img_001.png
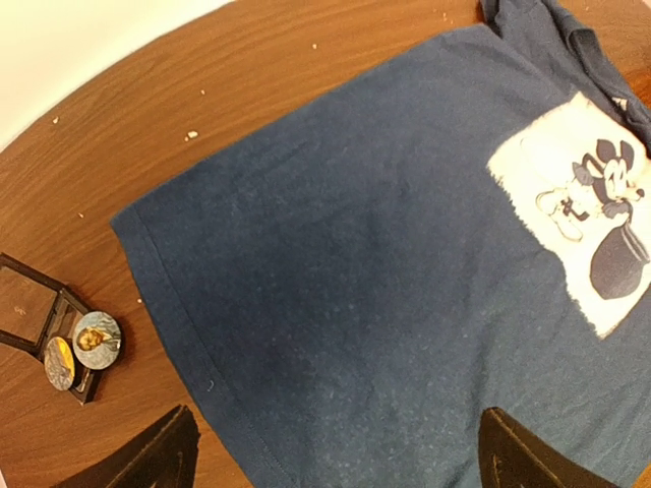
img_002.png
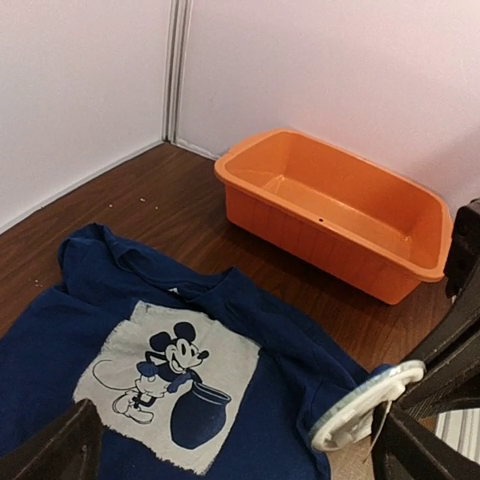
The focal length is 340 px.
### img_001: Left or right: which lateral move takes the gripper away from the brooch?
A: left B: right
B: right

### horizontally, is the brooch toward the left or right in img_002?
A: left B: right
B: right

